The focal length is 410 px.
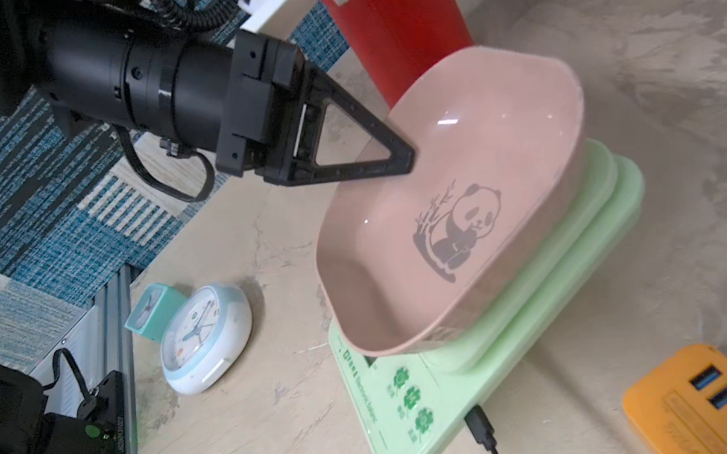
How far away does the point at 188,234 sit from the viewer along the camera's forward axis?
2.063 feet

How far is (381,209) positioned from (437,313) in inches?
3.45

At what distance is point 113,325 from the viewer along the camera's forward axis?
0.61 m

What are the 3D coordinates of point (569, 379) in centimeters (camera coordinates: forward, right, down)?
(22.5, 12.3, 8.5)

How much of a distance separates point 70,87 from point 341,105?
0.456 feet

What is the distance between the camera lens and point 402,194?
27.1 centimetres

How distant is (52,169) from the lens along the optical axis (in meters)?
0.62

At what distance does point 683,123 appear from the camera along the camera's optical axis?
0.27 metres

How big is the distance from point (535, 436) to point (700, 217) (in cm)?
15.8

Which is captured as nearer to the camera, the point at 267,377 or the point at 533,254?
the point at 533,254

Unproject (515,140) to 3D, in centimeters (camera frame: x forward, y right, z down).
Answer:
(22.5, 8.5, -4.4)

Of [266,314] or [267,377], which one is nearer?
[267,377]

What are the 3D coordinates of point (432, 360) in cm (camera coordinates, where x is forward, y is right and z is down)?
(19.1, 3.4, 6.1)

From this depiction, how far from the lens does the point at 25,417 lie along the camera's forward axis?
0.39 m

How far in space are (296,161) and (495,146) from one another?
4.54 inches

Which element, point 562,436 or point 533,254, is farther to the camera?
point 562,436

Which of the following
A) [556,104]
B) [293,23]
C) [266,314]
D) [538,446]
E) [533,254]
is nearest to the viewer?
[533,254]

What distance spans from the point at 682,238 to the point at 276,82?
9.65 inches

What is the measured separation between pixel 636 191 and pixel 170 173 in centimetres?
66.3

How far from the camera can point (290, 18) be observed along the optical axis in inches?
10.07

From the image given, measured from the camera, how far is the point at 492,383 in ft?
0.58

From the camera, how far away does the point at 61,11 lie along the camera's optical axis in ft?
0.75

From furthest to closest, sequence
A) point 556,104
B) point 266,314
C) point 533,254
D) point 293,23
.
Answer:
point 266,314, point 293,23, point 556,104, point 533,254
